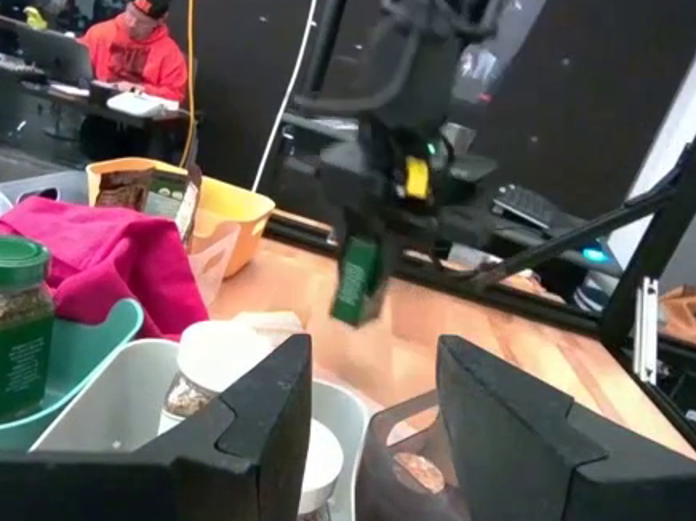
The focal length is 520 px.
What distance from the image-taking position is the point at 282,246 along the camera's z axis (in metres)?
0.785

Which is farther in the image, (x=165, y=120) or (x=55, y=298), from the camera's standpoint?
(x=165, y=120)

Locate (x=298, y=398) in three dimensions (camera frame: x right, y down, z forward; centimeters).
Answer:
(-0.8, 2.2, 8.3)

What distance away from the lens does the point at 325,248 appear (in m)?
0.817

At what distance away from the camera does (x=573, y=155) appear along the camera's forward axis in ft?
10.591

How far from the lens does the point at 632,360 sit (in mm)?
774

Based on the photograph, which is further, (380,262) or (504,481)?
(380,262)

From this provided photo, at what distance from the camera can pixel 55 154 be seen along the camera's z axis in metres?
3.328

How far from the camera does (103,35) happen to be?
2.765m

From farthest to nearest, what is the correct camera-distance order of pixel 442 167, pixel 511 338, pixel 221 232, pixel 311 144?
pixel 311 144
pixel 511 338
pixel 221 232
pixel 442 167

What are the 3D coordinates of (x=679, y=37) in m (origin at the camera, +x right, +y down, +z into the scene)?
(1.825, -1.235, 2.995)

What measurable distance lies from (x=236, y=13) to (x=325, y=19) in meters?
2.259

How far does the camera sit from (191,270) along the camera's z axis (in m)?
0.449

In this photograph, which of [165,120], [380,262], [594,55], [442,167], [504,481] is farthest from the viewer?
[594,55]

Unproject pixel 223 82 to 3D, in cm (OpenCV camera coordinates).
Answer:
(-79.2, -112.6, 323.1)

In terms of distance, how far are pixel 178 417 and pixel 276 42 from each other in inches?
127.58

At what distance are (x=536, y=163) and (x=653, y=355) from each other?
272.2 cm

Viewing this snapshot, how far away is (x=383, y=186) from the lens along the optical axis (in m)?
0.368

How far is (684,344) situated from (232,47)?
9.844 ft

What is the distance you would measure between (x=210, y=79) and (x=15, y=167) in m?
1.470

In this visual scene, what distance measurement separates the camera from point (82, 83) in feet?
7.426

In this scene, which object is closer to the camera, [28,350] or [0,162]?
[28,350]

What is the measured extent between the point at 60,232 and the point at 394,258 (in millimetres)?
264
